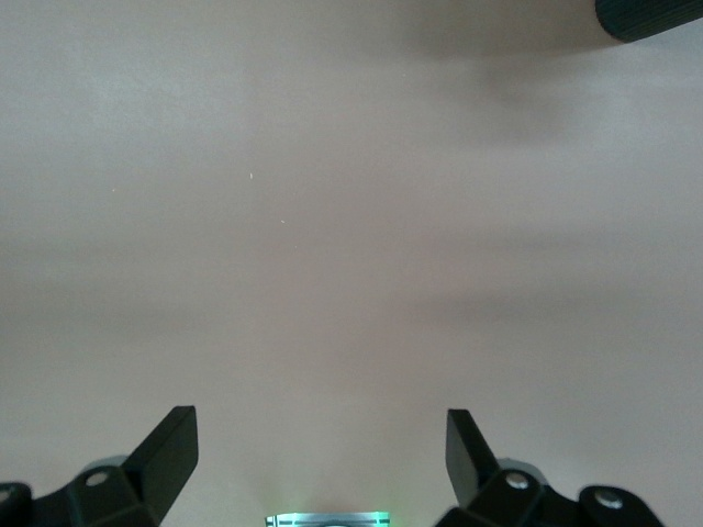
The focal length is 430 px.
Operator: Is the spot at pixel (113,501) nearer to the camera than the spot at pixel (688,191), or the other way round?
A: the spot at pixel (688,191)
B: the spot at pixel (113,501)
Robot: B
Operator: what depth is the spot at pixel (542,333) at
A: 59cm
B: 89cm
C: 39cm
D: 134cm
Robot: A
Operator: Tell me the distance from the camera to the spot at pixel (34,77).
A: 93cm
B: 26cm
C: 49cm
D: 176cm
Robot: C
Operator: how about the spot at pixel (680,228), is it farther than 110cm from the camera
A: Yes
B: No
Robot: B
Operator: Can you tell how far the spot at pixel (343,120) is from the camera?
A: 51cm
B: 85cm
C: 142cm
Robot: A
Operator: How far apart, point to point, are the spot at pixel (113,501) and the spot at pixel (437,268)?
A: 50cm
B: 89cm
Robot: A
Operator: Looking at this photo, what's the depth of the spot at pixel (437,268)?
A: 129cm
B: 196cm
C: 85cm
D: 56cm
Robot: D
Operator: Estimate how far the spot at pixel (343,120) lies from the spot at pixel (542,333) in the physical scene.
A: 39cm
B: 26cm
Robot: A
